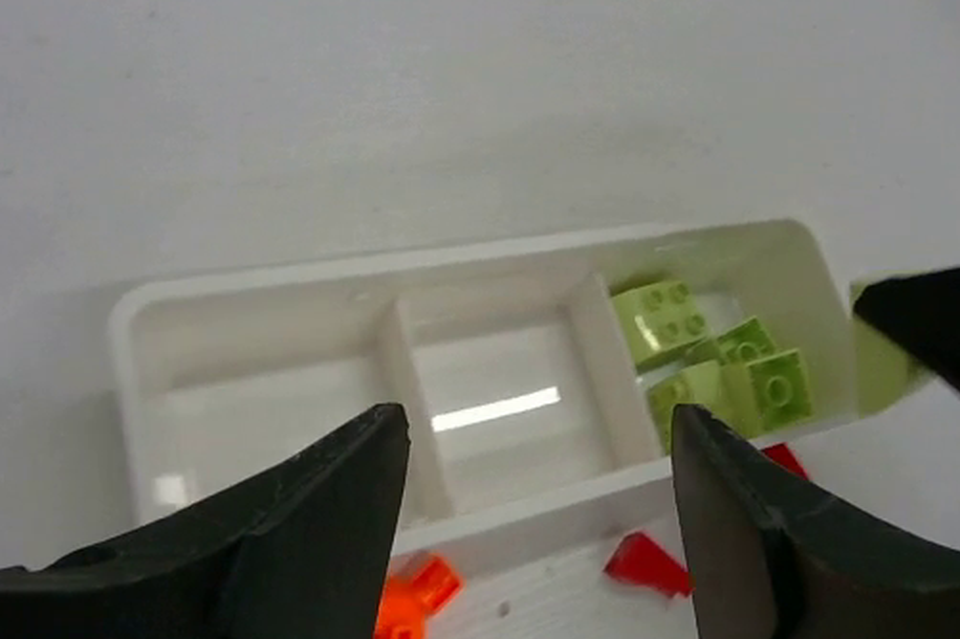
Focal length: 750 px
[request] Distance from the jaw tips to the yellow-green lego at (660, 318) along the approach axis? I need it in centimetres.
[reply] 13.9 centimetres.
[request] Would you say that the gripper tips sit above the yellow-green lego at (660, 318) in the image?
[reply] No.
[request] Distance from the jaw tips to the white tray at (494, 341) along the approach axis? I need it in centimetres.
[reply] 12.2 centimetres.
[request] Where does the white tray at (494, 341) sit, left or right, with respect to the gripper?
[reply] Left.
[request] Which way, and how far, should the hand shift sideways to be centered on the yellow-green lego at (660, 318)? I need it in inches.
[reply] Right 1.7 inches.
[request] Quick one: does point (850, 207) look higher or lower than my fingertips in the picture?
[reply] Higher.
